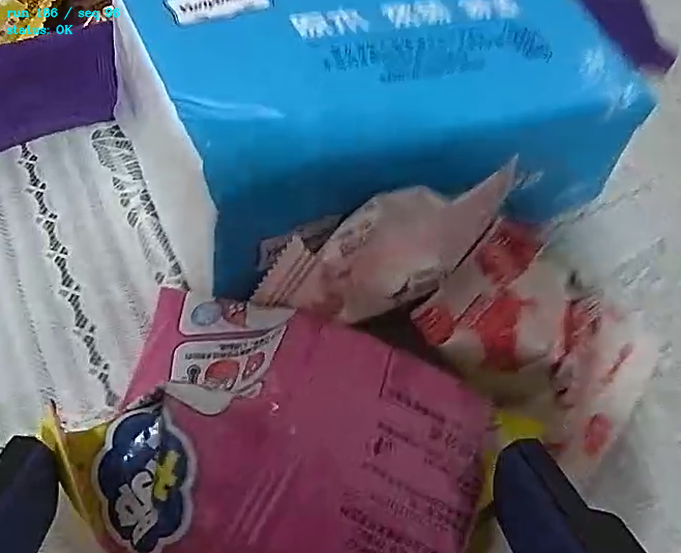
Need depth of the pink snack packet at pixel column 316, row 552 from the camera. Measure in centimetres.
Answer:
I'd say 9.9 cm.
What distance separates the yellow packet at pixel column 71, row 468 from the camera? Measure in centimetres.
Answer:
Estimated at 10.5 cm.
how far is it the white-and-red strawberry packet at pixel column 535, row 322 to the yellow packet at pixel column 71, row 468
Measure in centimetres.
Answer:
11.4 cm or so.
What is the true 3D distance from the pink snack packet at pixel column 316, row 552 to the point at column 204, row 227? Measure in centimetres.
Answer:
It comes to 7.4 cm.
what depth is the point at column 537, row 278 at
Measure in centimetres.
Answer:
I'd say 16.5 cm.
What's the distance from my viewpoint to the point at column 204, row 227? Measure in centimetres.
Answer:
It's 13.8 cm away.
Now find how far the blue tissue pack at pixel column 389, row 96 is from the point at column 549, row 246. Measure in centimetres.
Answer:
It's about 9.3 cm.
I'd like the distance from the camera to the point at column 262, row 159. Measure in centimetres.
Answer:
The camera is 13.3 cm from the point at column 262, row 159.
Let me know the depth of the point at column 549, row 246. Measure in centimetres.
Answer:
Close to 21.2 cm.
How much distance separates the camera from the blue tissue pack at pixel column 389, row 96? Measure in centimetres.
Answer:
Depth: 14.9 cm.
